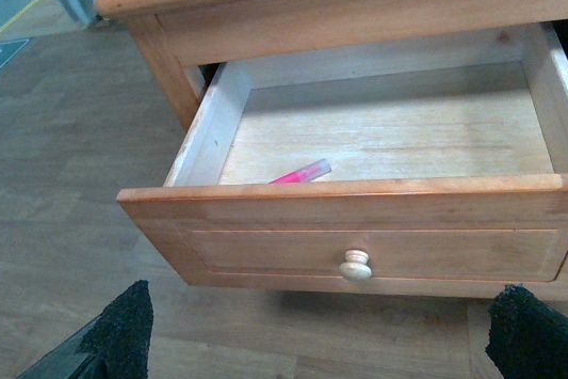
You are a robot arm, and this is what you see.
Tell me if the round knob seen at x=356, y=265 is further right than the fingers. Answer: yes
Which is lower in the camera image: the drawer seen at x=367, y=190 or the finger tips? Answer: the finger tips
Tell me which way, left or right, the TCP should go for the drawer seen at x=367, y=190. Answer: right
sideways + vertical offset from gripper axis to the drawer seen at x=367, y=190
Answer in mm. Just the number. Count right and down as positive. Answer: [45, 60]
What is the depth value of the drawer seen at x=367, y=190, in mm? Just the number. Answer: 270
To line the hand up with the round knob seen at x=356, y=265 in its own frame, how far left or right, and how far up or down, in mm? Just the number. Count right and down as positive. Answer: [46, 128]
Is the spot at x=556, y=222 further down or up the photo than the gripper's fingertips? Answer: up
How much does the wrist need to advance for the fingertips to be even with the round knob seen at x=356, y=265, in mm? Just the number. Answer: 170
